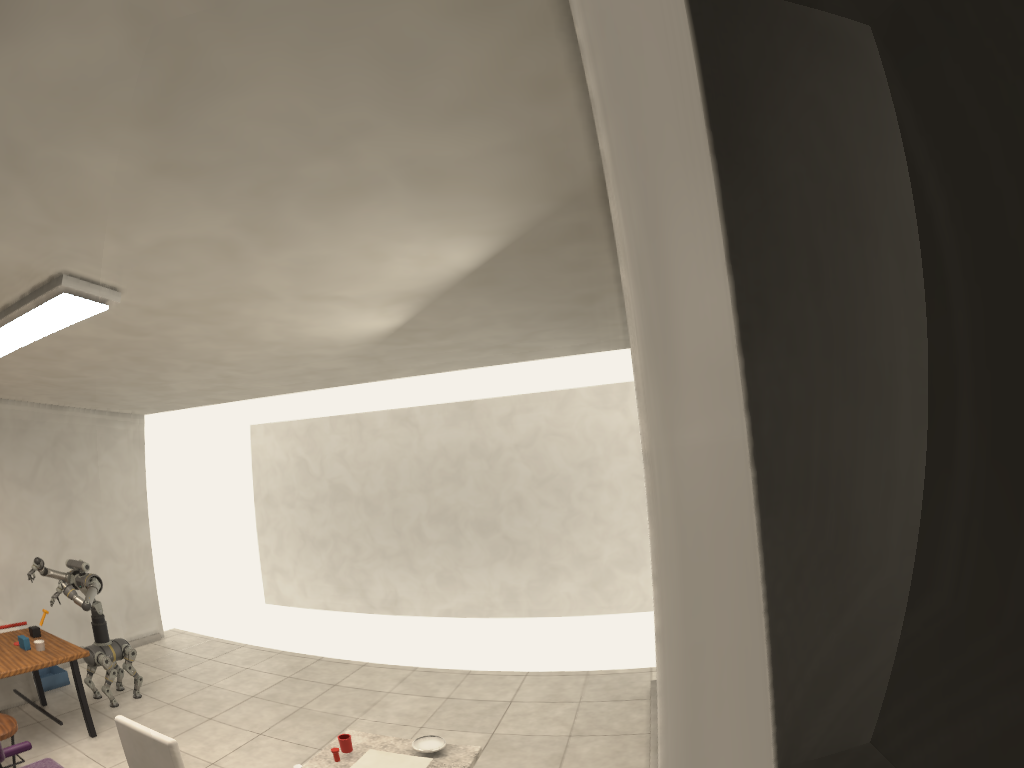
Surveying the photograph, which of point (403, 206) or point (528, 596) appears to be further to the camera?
point (528, 596)

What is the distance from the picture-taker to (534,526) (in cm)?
673.1

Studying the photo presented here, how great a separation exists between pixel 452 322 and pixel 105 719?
4.577 meters

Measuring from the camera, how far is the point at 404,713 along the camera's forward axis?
386.8 cm

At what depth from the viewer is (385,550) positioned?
7.191 m

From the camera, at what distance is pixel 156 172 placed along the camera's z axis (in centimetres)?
119.6

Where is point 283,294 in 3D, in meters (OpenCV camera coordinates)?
(-1.096, -0.429, 2.360)

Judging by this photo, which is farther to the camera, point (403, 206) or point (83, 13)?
point (403, 206)

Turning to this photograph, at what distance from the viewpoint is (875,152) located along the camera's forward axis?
0.148m

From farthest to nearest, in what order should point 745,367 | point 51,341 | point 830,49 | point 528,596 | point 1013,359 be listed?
point 528,596
point 51,341
point 745,367
point 830,49
point 1013,359

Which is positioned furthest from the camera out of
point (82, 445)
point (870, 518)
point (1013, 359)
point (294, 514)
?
point (294, 514)

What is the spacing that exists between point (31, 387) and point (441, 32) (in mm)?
5096

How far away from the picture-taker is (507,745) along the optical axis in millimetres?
3267

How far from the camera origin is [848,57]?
0.144m

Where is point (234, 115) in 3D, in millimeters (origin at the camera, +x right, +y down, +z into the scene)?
(-677, -655, 1057)

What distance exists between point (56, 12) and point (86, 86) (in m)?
0.245

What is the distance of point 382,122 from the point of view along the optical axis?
1208 mm

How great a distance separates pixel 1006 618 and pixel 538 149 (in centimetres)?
151.4

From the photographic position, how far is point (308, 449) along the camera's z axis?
25.224 feet

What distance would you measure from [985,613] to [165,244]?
2.174m

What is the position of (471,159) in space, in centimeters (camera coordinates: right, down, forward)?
(-11.7, -64.9, 143.8)

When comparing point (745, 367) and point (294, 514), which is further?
point (294, 514)

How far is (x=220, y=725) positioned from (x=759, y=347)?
16.137 ft
